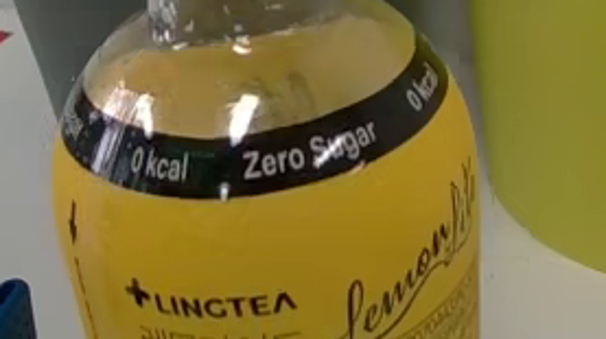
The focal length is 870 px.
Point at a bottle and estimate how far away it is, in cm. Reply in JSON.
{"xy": [278, 289], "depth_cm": 10.2}
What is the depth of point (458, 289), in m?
0.120
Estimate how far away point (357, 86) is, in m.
0.107
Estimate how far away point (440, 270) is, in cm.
11.4
